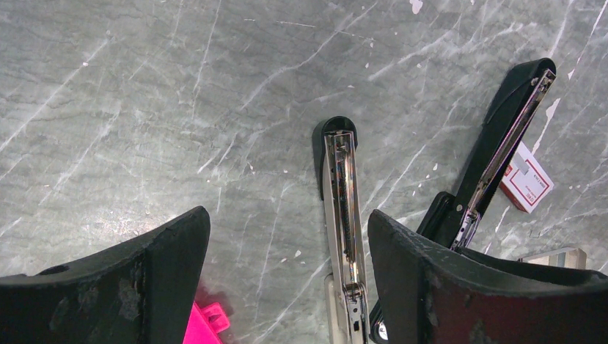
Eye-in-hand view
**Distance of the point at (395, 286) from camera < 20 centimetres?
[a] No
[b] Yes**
b

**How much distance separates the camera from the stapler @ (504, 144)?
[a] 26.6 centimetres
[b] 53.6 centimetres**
a

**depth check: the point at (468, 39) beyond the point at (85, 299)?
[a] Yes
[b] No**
a

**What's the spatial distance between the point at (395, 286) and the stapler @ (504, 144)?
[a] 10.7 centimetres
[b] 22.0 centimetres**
b

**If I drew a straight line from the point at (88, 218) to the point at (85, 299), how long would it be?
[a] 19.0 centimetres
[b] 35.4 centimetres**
a

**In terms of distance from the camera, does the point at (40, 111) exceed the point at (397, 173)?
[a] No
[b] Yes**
a

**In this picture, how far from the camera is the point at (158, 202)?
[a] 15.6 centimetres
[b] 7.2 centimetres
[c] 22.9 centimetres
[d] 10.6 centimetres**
c

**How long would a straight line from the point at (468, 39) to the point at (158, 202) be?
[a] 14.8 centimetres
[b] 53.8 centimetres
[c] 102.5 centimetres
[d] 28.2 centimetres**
d

